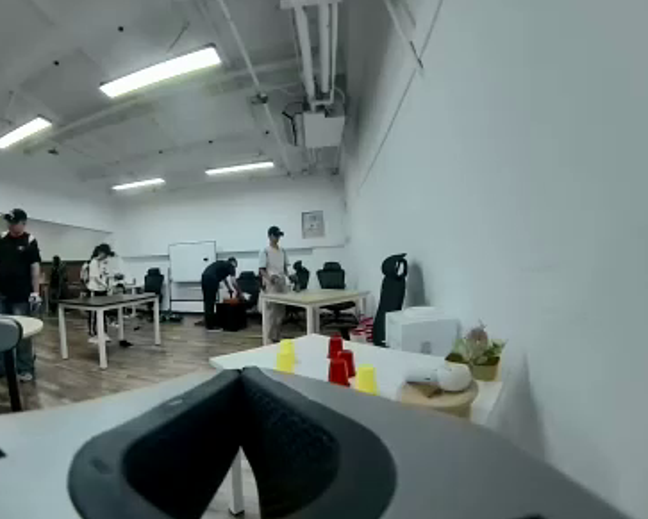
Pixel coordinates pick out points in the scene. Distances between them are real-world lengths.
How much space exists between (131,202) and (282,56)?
5.41 m

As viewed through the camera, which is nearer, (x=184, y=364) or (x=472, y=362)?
(x=472, y=362)

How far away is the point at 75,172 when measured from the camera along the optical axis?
13.433 feet

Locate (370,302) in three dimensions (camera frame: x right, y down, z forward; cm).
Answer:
(59.6, 54.3, 355.0)

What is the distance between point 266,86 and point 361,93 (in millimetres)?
1130

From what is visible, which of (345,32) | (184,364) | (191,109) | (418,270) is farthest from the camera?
(191,109)

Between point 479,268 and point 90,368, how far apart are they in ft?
11.64

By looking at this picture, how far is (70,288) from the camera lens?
4.72 metres

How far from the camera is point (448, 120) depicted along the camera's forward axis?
1170 millimetres

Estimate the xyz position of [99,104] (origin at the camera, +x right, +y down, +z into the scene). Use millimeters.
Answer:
(-3094, -2255, 2583)

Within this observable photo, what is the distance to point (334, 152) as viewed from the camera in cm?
490.4

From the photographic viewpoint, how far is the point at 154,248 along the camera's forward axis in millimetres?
5574

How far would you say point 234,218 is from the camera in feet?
18.70

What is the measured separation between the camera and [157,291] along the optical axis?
17.785 feet

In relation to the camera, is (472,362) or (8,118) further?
(8,118)

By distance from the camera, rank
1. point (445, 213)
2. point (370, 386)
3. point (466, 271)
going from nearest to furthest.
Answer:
1. point (370, 386)
2. point (466, 271)
3. point (445, 213)

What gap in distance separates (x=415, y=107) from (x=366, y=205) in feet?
6.38

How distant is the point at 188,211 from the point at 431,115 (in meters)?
5.68

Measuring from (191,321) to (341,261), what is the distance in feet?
11.04

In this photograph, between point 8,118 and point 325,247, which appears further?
point 325,247

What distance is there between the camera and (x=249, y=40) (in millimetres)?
2355

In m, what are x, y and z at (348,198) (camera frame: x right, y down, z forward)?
(0.490, -1.128, 5.112)

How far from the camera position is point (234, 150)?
472.6cm
